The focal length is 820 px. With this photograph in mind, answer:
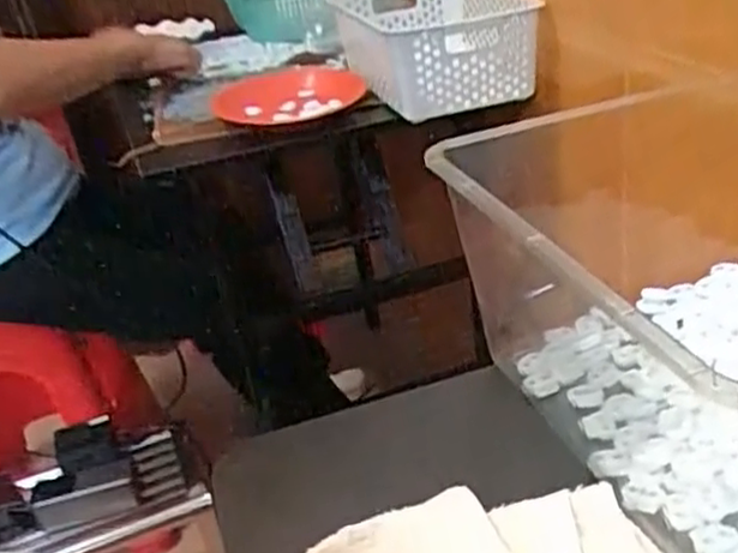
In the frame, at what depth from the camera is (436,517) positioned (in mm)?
394

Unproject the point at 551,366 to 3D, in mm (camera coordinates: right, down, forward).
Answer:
(116, 57, 512)

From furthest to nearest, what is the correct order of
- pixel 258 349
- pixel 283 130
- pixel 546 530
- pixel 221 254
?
pixel 258 349 → pixel 221 254 → pixel 283 130 → pixel 546 530

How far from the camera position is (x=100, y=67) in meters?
1.162

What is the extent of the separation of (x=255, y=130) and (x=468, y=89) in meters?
0.265

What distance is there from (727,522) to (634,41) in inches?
31.00

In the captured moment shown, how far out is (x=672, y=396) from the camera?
45.8 centimetres

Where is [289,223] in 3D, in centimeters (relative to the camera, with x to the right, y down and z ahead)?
(-10.8, -7.3, 118.5)

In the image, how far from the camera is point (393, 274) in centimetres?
126.8

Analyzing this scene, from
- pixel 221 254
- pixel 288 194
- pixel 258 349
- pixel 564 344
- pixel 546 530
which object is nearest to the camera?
pixel 546 530

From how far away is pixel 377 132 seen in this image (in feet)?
3.448

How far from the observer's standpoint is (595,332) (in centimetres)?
53.3

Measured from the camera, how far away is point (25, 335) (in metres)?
1.307

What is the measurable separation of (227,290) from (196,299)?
67mm

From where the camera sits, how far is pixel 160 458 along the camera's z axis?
126.0 centimetres

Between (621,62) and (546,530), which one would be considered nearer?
(546,530)

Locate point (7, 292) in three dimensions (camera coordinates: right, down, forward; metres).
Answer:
(-0.525, 0.026, 1.288)

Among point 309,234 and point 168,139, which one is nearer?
point 168,139

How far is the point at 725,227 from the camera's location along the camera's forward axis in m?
1.028

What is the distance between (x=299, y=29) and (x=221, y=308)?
496 mm

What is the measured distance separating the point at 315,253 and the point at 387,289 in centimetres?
12.0

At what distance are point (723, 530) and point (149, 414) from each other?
115.5 centimetres

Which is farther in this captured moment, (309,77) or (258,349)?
(258,349)
